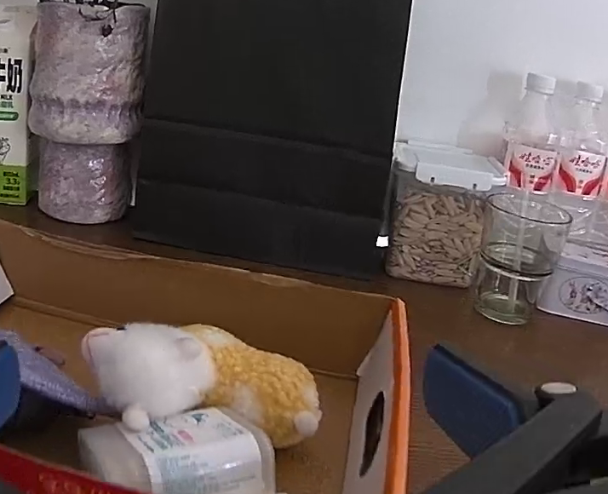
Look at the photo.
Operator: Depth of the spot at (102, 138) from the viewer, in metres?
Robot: 0.632 metres from the camera.
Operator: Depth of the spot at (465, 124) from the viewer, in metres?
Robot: 0.698 metres from the camera.
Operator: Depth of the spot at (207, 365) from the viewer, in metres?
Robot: 0.335 metres from the camera.
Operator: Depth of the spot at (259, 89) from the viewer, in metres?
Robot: 0.602 metres from the camera.
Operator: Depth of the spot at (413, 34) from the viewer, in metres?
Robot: 0.669 metres from the camera.
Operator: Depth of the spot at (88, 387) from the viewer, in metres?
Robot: 0.400 metres from the camera.
